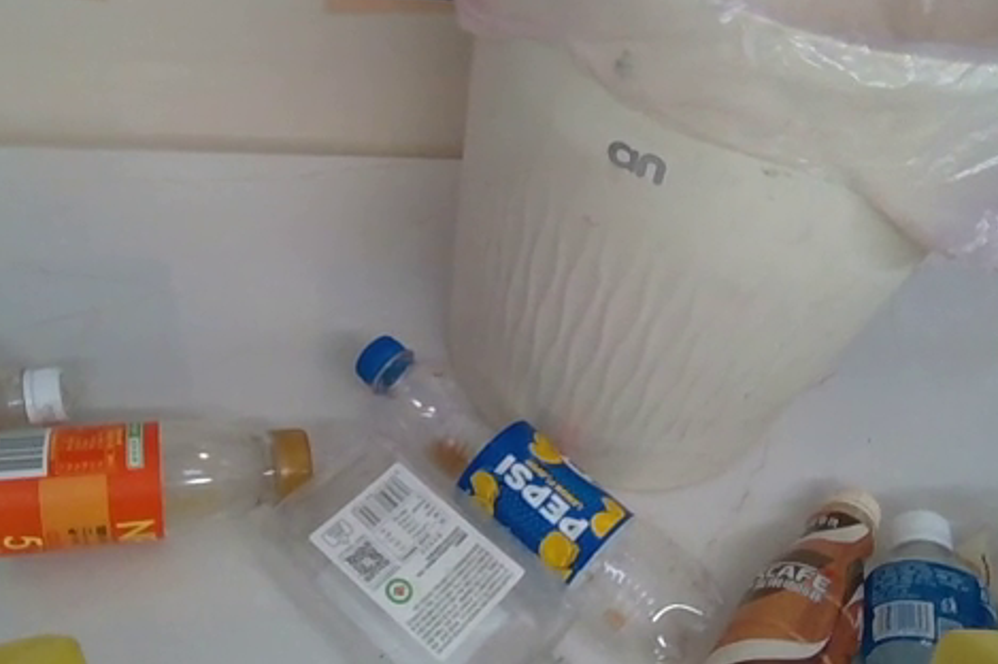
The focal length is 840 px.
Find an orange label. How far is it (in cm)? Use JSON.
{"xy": [60, 488], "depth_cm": 37.6}
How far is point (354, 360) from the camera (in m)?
0.516
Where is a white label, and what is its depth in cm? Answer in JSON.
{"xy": [430, 569], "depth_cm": 39.1}
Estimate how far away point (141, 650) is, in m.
0.392
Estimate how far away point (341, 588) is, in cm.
38.0
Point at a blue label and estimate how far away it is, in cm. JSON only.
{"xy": [562, 516], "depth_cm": 41.0}
